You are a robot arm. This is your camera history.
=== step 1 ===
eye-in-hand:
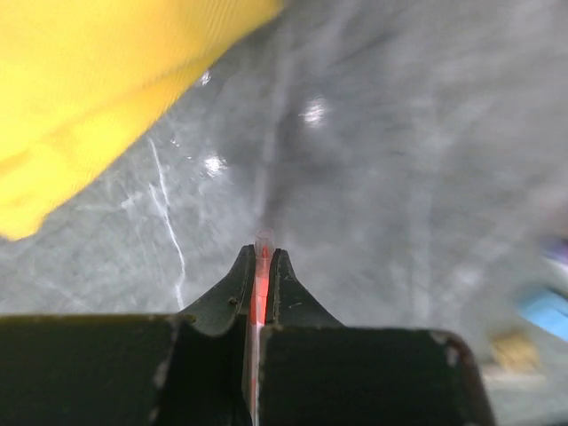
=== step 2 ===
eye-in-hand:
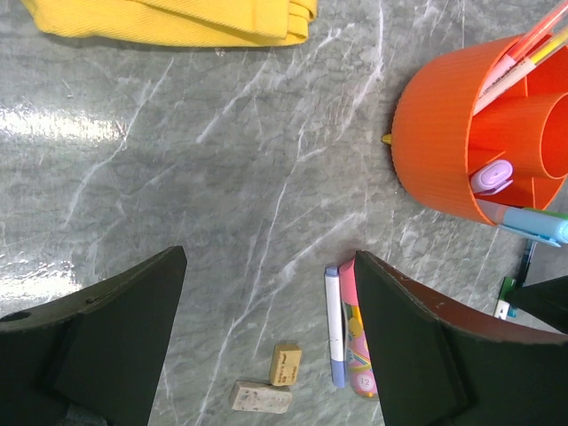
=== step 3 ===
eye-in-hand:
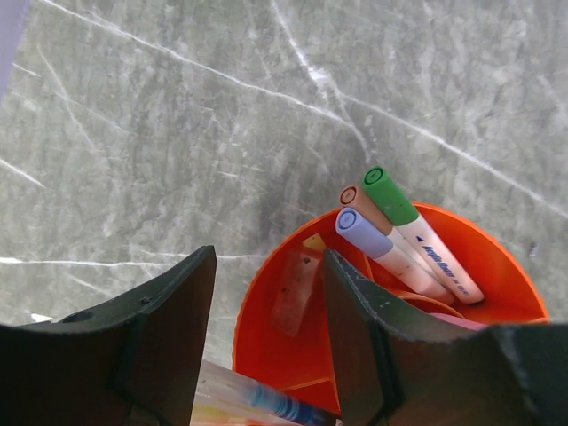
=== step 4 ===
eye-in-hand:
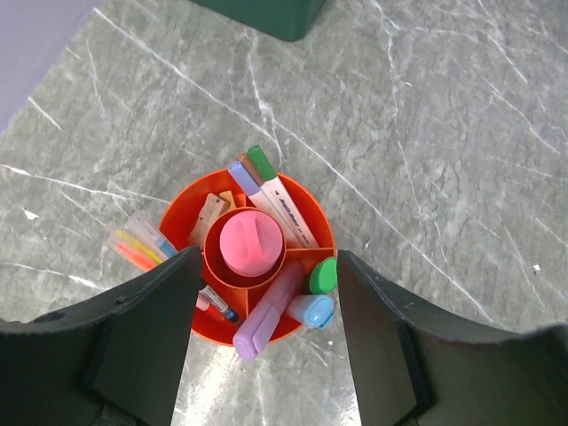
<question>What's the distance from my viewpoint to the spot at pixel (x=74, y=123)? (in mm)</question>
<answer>416mm.</answer>
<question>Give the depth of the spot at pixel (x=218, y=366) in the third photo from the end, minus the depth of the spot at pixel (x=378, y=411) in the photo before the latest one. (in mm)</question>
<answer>214mm.</answer>
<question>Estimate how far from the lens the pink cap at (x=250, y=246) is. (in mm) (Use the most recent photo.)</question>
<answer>221mm.</answer>
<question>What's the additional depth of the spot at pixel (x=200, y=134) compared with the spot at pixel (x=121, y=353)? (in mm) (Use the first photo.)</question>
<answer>110mm.</answer>
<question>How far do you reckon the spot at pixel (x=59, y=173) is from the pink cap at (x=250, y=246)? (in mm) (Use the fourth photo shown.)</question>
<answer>306mm.</answer>
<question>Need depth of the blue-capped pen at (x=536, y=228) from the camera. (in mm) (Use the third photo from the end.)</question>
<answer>237mm.</answer>
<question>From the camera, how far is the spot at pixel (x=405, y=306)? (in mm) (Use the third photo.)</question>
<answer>86mm.</answer>
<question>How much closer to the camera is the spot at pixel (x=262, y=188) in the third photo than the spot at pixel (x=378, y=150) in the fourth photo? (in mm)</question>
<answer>144mm.</answer>
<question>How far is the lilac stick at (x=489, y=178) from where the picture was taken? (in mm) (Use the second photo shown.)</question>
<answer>226mm.</answer>
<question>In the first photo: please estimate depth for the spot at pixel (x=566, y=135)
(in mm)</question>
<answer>149mm.</answer>
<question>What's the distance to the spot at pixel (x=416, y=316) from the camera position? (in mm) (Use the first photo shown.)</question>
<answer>223mm.</answer>
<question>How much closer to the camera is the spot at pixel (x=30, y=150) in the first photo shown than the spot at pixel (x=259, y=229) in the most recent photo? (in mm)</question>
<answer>103mm.</answer>
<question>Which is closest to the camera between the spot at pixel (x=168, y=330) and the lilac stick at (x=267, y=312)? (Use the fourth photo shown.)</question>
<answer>The spot at pixel (x=168, y=330).</answer>
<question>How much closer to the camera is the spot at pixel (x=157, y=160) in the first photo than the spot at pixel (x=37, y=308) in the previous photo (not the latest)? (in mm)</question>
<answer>127mm.</answer>
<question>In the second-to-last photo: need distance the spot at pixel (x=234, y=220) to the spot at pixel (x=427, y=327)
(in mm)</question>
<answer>211mm.</answer>
